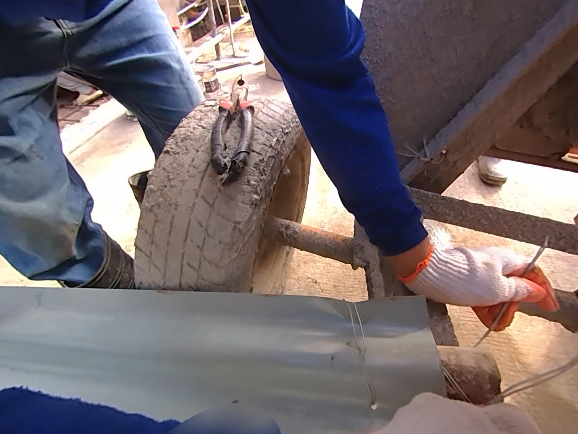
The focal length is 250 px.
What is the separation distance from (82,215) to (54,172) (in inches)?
3.29

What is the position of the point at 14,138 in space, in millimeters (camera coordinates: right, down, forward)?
(-397, -113, 357)

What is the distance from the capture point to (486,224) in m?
0.40

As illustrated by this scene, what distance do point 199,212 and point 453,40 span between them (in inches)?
15.38

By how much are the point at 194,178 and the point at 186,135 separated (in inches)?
3.19

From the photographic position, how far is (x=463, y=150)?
0.38 meters

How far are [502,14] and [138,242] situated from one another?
543mm

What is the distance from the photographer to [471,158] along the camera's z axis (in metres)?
0.39

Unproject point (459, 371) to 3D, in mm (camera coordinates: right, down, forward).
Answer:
(158, 143, 228)

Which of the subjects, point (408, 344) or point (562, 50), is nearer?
point (408, 344)

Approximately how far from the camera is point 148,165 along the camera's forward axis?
150.7cm

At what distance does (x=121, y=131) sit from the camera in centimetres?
159.3

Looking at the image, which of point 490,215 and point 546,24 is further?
point 490,215

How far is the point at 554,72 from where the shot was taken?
0.29 meters

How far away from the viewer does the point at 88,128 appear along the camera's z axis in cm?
114.5

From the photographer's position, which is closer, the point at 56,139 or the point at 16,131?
the point at 16,131

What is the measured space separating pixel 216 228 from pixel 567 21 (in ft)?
1.43

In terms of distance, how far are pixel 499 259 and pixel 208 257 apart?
357mm

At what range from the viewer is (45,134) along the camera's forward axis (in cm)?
40.3

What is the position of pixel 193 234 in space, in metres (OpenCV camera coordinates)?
(-0.133, 0.024, 0.343)

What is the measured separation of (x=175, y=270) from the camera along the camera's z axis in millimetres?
355

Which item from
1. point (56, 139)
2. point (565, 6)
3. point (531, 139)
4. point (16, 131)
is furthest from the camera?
point (531, 139)

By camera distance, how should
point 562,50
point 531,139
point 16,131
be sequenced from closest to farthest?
point 562,50 < point 16,131 < point 531,139
